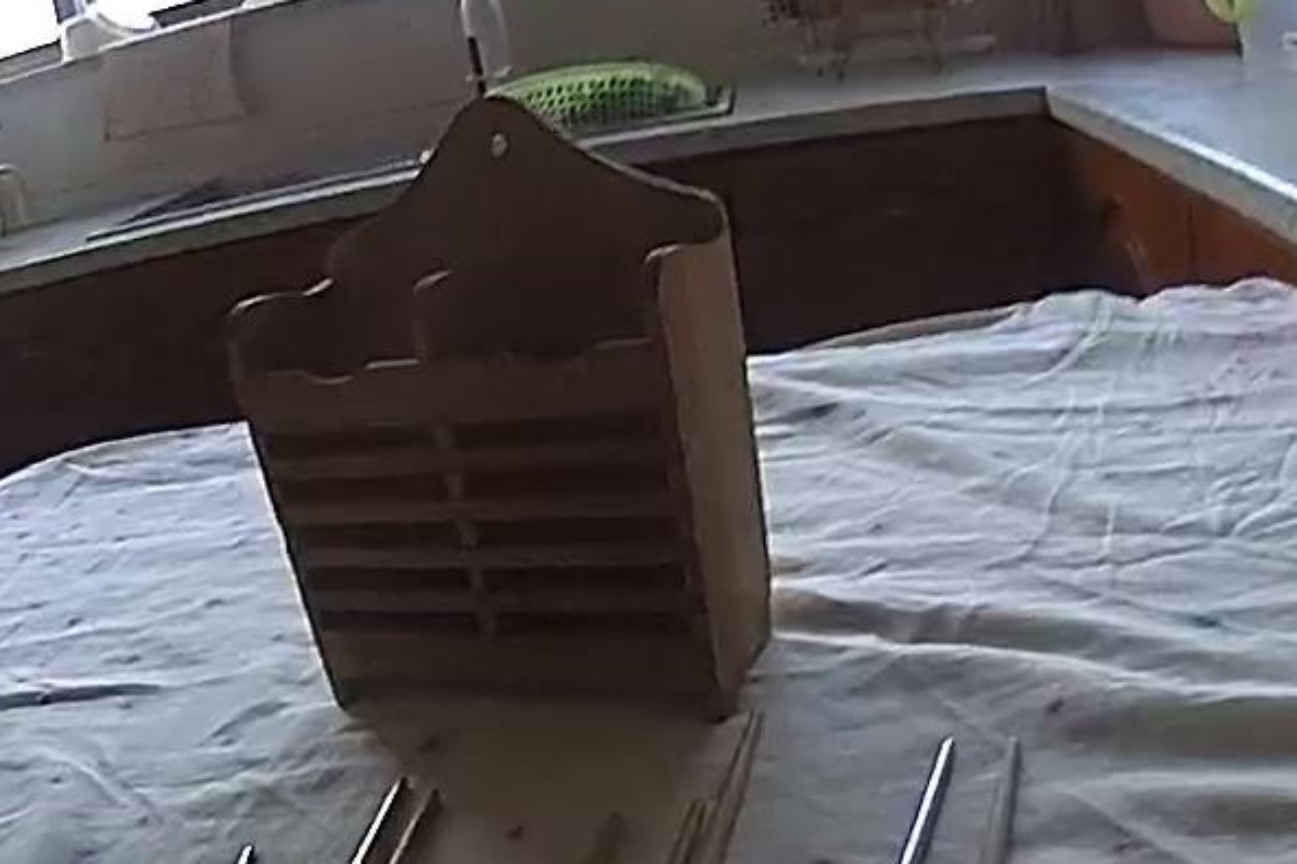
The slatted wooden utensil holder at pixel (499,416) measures 14.6 cm across.
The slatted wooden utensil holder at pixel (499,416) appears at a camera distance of 36.4 cm.
